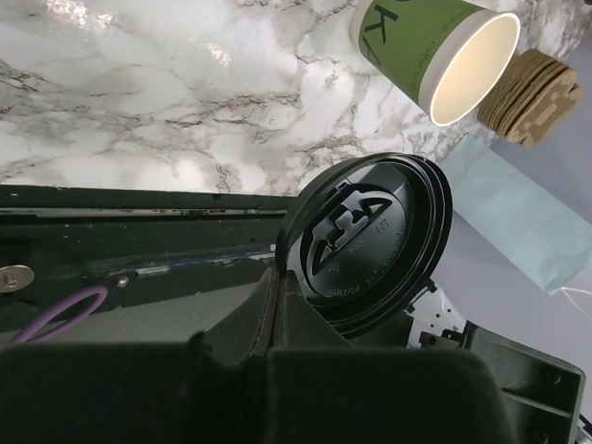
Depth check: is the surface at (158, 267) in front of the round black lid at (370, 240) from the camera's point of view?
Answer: No
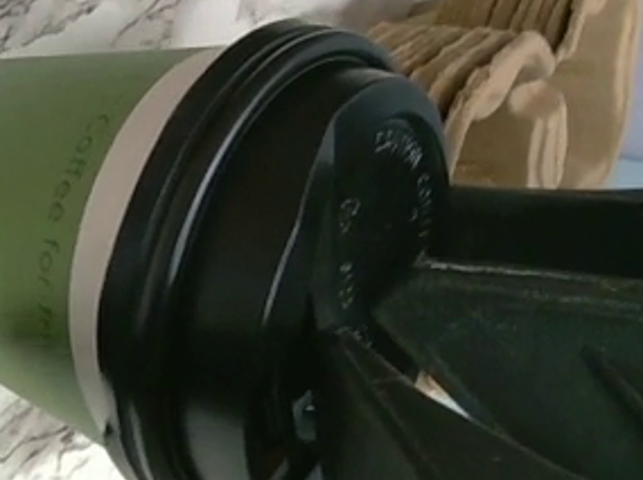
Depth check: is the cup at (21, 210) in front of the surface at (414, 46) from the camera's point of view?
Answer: Yes
